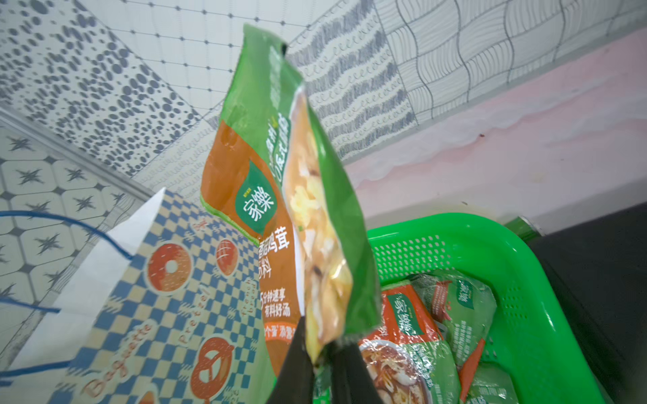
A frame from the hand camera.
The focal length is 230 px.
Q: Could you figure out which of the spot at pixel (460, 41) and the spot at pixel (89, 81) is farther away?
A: My answer is the spot at pixel (89, 81).
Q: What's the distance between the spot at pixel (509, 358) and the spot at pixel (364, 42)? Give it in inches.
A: Roughly 17.9 inches.
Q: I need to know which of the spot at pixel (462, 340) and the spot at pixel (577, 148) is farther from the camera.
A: The spot at pixel (577, 148) sits farther back.
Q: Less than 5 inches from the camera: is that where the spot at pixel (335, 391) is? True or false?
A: True
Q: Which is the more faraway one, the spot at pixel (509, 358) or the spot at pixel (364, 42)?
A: It's the spot at pixel (364, 42).
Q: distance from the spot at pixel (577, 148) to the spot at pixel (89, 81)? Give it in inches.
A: That's roughly 34.2 inches.
